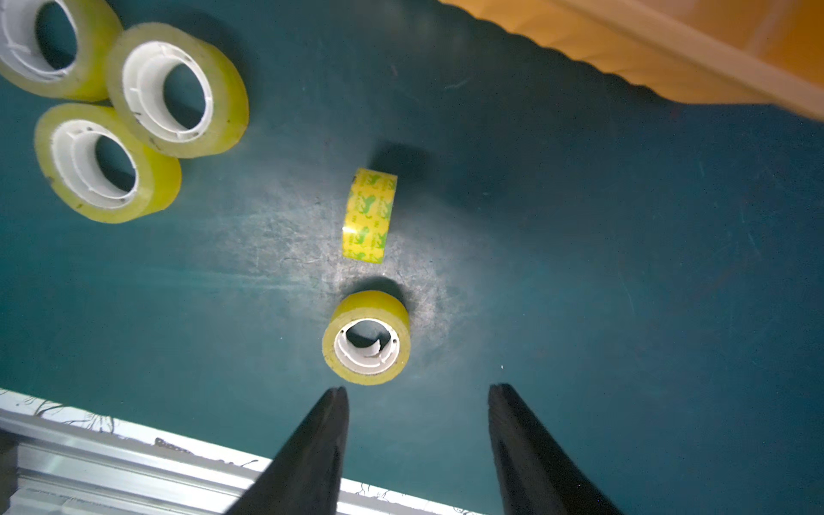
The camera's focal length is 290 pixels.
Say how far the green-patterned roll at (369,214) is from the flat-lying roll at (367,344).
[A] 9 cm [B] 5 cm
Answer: [A]
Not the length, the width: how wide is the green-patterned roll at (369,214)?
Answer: 2 cm.
